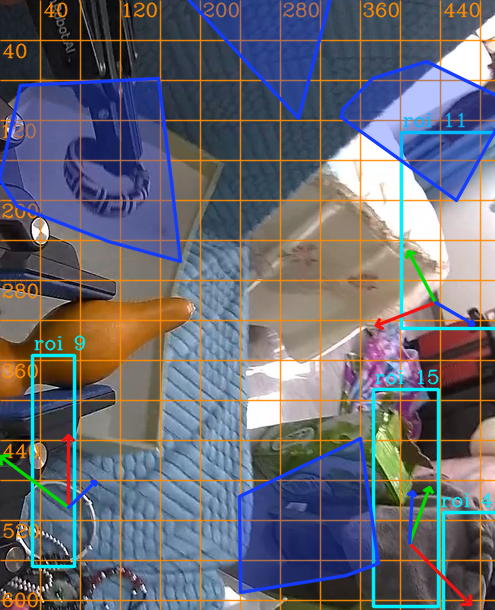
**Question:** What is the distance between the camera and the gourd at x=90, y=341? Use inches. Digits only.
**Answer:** 3.8

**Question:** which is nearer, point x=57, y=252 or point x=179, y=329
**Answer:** point x=57, y=252

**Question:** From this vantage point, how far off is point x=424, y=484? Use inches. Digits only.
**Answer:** 24.0

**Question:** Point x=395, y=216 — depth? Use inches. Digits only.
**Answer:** 19.2

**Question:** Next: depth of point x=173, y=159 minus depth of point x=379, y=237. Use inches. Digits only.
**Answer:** -8.3

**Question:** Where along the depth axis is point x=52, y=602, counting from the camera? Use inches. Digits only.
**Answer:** 5.7

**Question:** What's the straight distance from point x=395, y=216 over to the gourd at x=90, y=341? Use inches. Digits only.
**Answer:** 19.7

